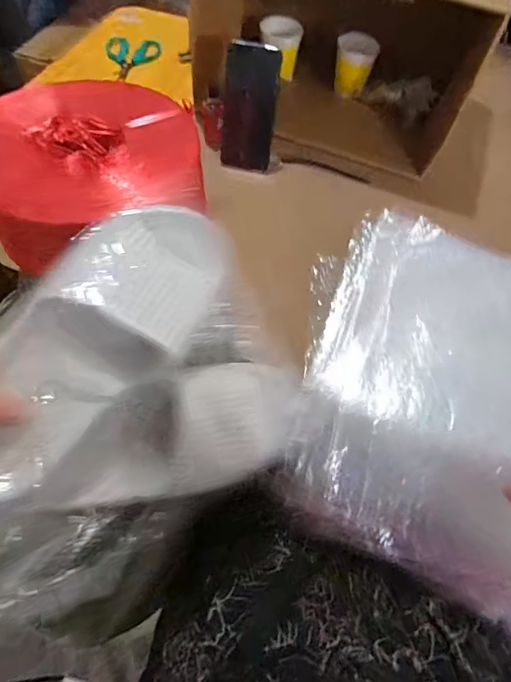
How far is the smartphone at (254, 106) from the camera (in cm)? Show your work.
Opposite edges: (256, 42), (241, 170)
Actual size parallel to the image plane ≈ 18.8 cm
Size in pixels = √((256 - 241)² + (170 - 42)²) = 129 px
Focal length ≈ 440 px
Distance = focal length × actual size / size in pixels = 440 × 18.8 / 129 = 64.1 cm
